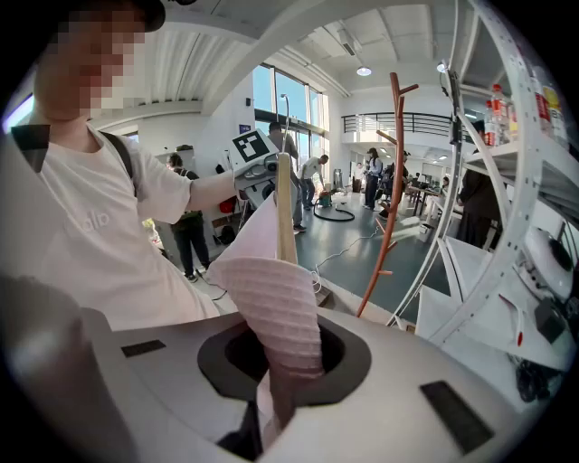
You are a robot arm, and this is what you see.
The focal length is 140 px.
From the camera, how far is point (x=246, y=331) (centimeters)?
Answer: Approximately 6.6 cm.
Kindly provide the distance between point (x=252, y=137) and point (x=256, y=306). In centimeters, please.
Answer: That's roughly 27.8 cm.
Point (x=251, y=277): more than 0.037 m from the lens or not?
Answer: Yes
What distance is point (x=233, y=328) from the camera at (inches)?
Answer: I'd estimate 2.5 in.
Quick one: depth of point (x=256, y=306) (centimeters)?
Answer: 7.2 cm, roughly.
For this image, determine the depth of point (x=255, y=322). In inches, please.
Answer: It's roughly 2.8 in from the lens.
